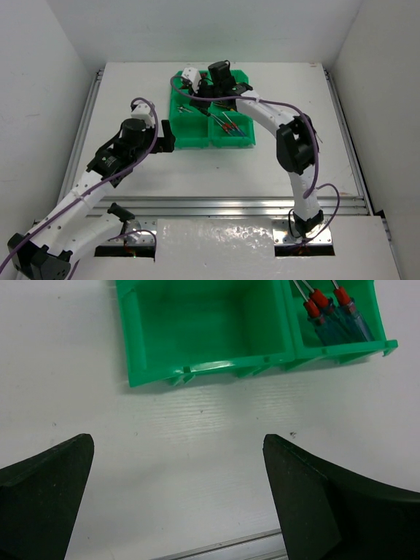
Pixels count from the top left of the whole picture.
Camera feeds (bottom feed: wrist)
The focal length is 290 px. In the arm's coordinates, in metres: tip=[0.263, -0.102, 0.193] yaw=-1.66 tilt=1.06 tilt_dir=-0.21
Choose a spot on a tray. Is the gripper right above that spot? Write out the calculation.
Tray: pixel (201, 369)
Spot straight below the gripper: (150, 449)
Offset right in the picture: about 0.043 m
Offset up in the picture: about 0.077 m
Picture right, in the arm's axes = (cos(yaw), sin(yaw)) = (cos(-1.66), sin(-1.66)) = (-0.089, -0.996)
Picture up, in the arm's axes = (-sin(yaw), cos(yaw)) = (0.996, -0.089)
Move = offset right * picture right + offset up * picture up = 0.043 * (-0.089, -0.996) + 0.077 * (0.996, -0.089) = (0.073, -0.050) m
New position = tip + move = (0.263, -0.102) + (0.073, -0.050) = (0.336, -0.152) m
Distance to move = sqrt(0.073^2 + (-0.050)^2) = 0.088 m
Lined up (within 0.02 m)? 0.088 >= 0.02, so no
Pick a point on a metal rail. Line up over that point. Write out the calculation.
Metal rail: pixel (230, 557)
Spot straight below the gripper: (150, 449)
Offset right in the picture: about 0.100 m
Offset up in the picture: about -0.132 m
Picture right, in the arm's axes = (cos(yaw), sin(yaw)) = (cos(-1.66), sin(-1.66)) = (-0.089, -0.996)
Picture up, in the arm's axes = (-sin(yaw), cos(yaw)) = (0.996, -0.089)
Move = offset right * picture right + offset up * picture up = 0.100 * (-0.089, -0.996) + (-0.132) * (0.996, -0.089) = (-0.140, -0.088) m
New position = tip + move = (0.263, -0.102) + (-0.140, -0.088) = (0.123, -0.190) m
Distance to move = sqrt((-0.140)^2 + (-0.088)^2) = 0.165 m
Lined up already (within 0.02 m)? 0.165 >= 0.02, so no
